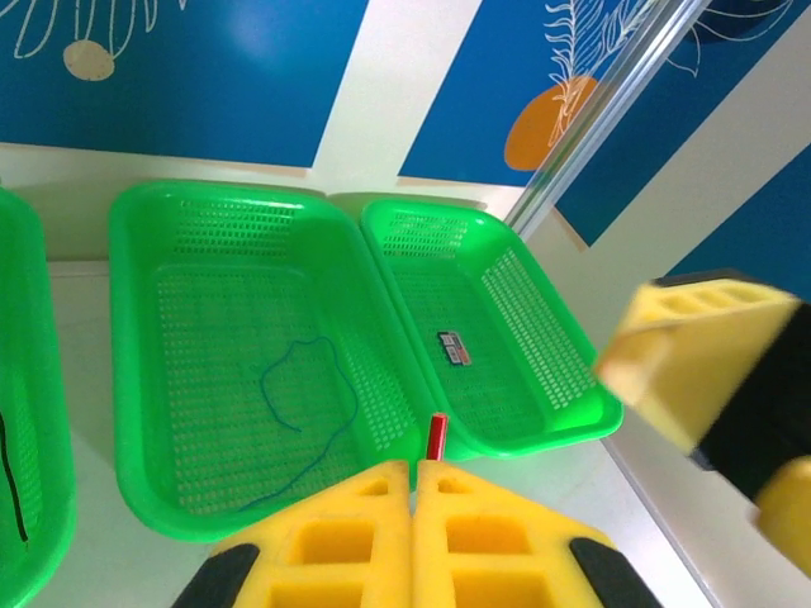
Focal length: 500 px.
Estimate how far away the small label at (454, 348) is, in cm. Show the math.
Real size: about 5.1 cm
Endpoints: (446, 332), (463, 365)
Apparent size = sqrt((463 - 446)^2 + (365 - 332)^2) = 37 px
Distance from the camera = focal length * real size / apparent size = 500 * 5.1 / 37 = 68.9 cm
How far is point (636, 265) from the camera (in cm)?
70.8
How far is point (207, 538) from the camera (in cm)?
32.9
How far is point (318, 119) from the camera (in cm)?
55.0
